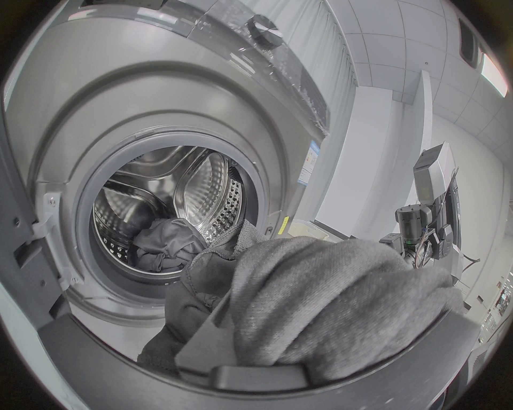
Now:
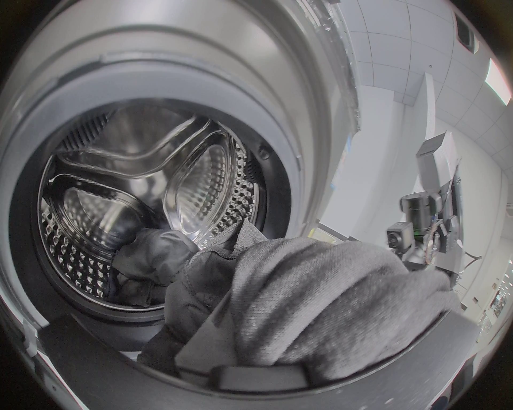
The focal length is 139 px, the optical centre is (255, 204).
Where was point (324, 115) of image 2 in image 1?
[275, 133]
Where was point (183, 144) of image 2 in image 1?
[189, 152]
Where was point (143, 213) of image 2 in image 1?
[157, 206]
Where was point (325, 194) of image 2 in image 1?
[293, 189]
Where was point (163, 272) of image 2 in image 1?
[173, 247]
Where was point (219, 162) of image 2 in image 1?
[219, 166]
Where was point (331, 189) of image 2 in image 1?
[300, 185]
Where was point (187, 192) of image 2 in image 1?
[192, 191]
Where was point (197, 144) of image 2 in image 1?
[200, 152]
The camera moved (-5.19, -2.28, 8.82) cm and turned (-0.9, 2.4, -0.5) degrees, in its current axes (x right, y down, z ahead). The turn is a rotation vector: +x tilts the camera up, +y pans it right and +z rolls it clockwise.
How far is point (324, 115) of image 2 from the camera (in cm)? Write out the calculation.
In image 1: (275, 133)
Lens distortion: too large to triangulate
Estimated depth ≈ 12.8 cm
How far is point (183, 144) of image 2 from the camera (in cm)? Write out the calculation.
In image 1: (189, 152)
Lens distortion: too large to triangulate
Estimated depth ≈ 29.5 cm
